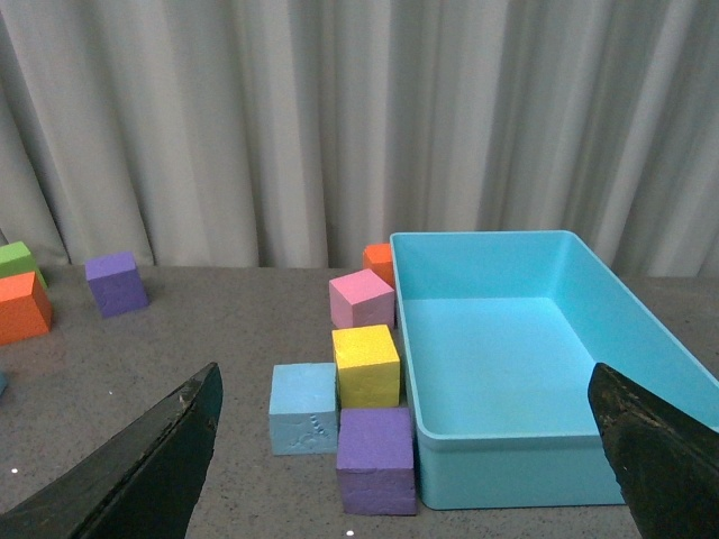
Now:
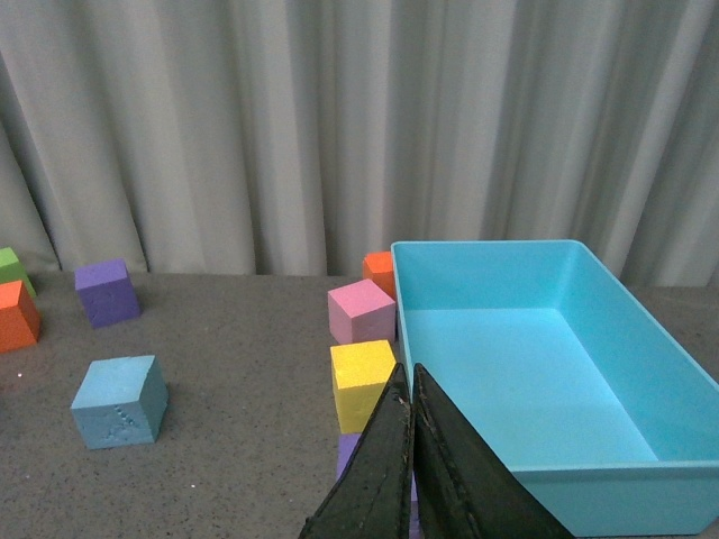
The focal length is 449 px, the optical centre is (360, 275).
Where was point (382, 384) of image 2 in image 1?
[381, 365]
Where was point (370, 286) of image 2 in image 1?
[370, 276]
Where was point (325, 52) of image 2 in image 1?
[325, 50]
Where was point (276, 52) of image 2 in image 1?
[279, 51]
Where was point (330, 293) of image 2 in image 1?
[332, 282]
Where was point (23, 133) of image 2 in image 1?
[34, 130]
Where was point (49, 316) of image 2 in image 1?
[61, 306]
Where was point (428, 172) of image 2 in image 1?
[426, 166]
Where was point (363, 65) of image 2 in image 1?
[362, 63]
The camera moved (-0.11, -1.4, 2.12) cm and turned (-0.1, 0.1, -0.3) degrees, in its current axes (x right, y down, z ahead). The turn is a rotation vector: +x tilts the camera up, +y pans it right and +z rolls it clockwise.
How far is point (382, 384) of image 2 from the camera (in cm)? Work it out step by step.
Same point in image 1: (381, 365)
Lens distortion: small
Without the rotation = (381, 365) rotated by (0.1, -0.1, 0.3) degrees = (380, 364)
Disparity in y = 364 - 384 = -20 px
Pixels from centre = 364 - 275 = 89 px
Depth = (focal length * move down - pixels from centre * move ahead) / disparity = (449 * (-1.4) - 89 * 2.12) / (-20) = (-628.6 - 188.68) / (-20) = -817.28 / (-20) = 40.9 cm
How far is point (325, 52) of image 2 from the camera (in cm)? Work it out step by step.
Same point in image 1: (325, 50)
Lens distortion: small
Without the rotation = (325, 50) rotated by (0.1, -0.1, 0.3) degrees = (325, 49)
Disparity in y = 49 - 52 = -3 px, too small to triangulate
Depth: about 57.4 cm
